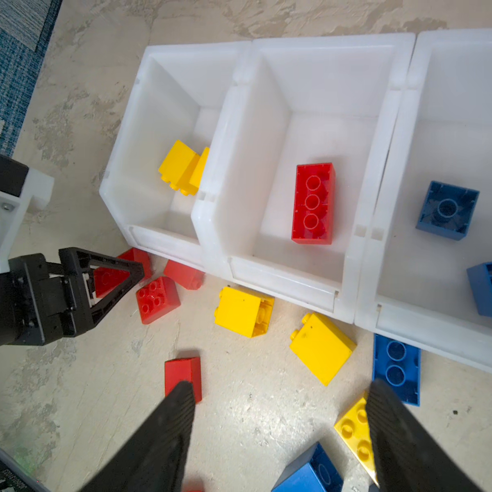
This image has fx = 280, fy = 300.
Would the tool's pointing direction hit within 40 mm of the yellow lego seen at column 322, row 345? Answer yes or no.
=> No.
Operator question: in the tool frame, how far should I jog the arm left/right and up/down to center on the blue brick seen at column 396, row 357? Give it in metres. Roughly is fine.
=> 0.08 m to the right and 0.07 m down.
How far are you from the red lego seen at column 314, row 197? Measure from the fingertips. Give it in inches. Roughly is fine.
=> 7 in.
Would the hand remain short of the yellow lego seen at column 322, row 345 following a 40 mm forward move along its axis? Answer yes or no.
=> Yes.
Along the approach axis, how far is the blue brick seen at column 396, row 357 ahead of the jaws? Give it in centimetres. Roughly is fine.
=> 8 cm.
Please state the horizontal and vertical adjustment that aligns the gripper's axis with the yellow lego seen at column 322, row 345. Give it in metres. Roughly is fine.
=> 0.03 m to the right and 0.07 m down.
